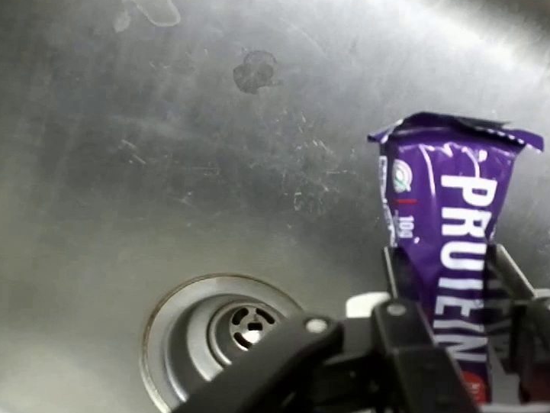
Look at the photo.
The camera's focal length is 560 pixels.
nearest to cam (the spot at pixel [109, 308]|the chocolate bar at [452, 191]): The chocolate bar at [452, 191]
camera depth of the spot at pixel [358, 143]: 12 in
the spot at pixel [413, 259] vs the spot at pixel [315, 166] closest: The spot at pixel [413, 259]
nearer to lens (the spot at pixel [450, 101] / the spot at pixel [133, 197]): The spot at pixel [450, 101]
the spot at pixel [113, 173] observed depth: 13 in
